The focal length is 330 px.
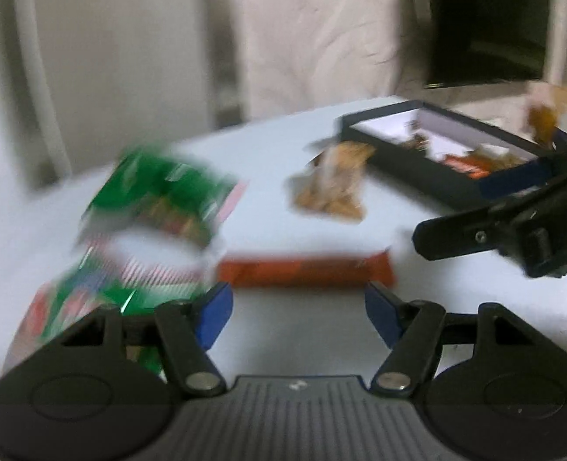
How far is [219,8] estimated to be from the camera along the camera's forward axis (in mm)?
395

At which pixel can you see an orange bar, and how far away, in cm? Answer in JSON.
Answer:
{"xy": [307, 272], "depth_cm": 20.8}

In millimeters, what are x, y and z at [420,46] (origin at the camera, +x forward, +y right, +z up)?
(662, 344, 461)

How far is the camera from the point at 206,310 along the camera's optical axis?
0.108 meters

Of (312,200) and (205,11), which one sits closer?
(312,200)

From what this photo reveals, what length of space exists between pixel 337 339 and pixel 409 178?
0.189 metres

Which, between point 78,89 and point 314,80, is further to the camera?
point 314,80

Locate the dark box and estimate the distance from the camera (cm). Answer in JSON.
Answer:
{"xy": [416, 171], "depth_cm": 28.5}

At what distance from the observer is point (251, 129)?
445 millimetres

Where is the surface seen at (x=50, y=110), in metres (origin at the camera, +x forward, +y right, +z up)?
(0.365, -0.352, 0.171)

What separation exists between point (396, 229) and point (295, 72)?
1.478 ft

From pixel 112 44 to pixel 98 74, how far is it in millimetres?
48

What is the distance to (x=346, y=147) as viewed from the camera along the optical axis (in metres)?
0.290

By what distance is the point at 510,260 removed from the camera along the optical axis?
0.688ft

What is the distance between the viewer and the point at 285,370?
0.165 meters

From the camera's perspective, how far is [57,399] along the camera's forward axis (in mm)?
48

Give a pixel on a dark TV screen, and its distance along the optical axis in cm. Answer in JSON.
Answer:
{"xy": [485, 22], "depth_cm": 60.9}

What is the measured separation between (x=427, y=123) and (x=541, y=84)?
53.50 inches

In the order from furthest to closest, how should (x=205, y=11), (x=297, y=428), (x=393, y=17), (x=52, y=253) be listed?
(x=393, y=17)
(x=205, y=11)
(x=52, y=253)
(x=297, y=428)

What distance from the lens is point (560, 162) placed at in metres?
0.128
